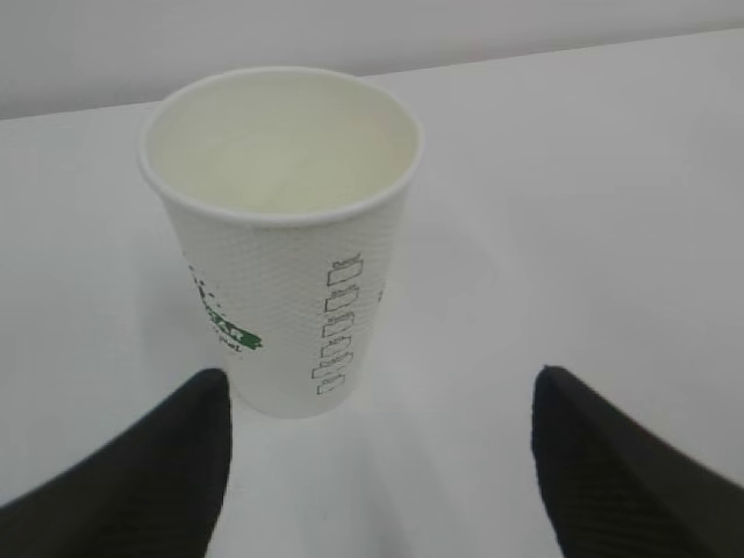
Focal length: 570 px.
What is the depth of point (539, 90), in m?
0.47
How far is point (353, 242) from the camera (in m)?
0.16
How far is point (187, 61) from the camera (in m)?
0.43
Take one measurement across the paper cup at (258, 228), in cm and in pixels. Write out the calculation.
Real span ≈ 10.2 cm
Opposite edges: (226, 346), (304, 68)
Span in the image = √((304 − 226)² + (346 − 68)²) = 289 px
